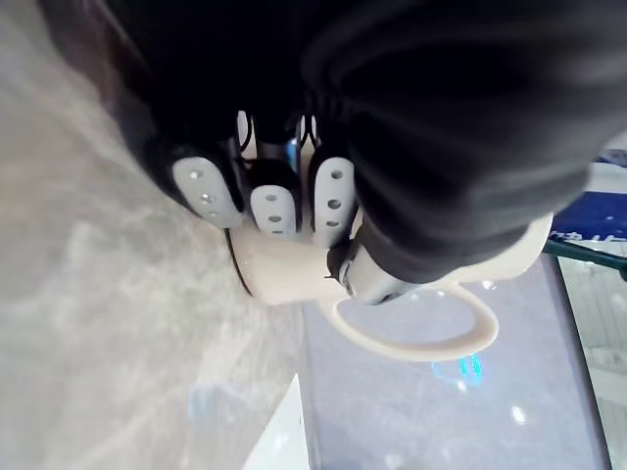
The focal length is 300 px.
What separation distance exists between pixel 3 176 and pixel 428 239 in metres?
0.091

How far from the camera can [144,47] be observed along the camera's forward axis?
6.9cm

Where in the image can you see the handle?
[422, 337]

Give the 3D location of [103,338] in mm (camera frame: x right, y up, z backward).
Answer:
(-55, -24, -74)

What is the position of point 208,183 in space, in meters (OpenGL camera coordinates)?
(-0.035, 0.019, -0.091)

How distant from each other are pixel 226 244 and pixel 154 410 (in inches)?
3.00

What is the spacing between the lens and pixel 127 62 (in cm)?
8.6

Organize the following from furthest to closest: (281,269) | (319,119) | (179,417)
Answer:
(281,269)
(179,417)
(319,119)

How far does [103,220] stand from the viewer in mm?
78

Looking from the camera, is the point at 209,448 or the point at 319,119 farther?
the point at 209,448

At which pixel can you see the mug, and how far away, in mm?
(295,269), 148 mm

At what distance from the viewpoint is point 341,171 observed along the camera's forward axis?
0.083 metres

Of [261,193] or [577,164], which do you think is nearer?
[577,164]

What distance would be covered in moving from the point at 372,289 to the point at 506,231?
47mm

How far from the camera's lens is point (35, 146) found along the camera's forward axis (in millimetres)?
62

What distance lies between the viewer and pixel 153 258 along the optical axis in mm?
97

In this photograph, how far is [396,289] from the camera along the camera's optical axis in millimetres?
104

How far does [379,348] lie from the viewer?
209 millimetres
